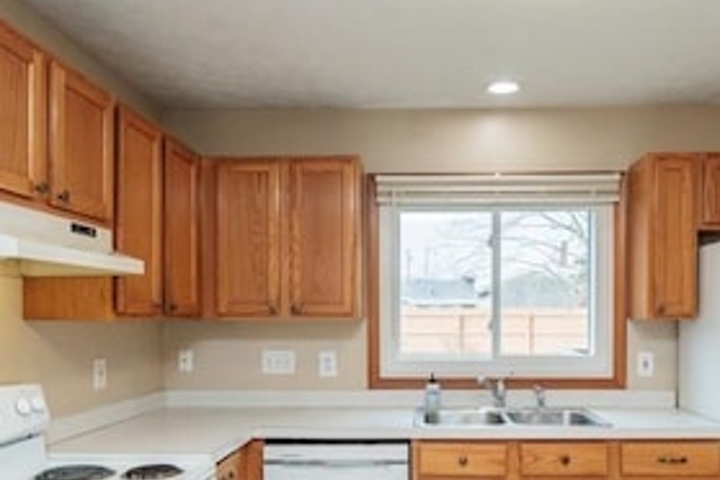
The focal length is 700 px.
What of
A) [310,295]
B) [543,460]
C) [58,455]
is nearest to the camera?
[58,455]

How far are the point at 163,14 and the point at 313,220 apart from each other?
43.8 inches

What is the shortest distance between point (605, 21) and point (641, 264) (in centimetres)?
122

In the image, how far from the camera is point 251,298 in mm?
3323

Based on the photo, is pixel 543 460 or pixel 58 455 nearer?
pixel 58 455

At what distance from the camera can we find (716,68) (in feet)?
9.79

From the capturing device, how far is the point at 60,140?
2174mm

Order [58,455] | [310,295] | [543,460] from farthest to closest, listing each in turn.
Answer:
1. [310,295]
2. [543,460]
3. [58,455]

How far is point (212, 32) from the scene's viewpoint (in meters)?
2.75

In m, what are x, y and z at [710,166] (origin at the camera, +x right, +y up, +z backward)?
(1.61, 0.32, -3.15)

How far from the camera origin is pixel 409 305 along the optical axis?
3.59 m

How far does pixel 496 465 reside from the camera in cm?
278

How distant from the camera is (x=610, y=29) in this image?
8.58 ft

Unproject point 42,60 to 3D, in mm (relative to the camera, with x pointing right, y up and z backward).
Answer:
(-875, 482, -2132)

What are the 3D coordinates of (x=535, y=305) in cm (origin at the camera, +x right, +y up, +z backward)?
(91, -35, -353)

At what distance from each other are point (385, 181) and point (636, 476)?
71.1 inches

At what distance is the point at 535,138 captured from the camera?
3.57 metres

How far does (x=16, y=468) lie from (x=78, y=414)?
0.64 meters

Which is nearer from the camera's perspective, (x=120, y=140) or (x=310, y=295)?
(x=120, y=140)

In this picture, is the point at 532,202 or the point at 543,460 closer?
the point at 543,460

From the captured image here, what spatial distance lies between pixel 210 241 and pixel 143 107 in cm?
74

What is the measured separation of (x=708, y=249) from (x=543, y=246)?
0.81 meters

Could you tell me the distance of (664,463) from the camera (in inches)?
107
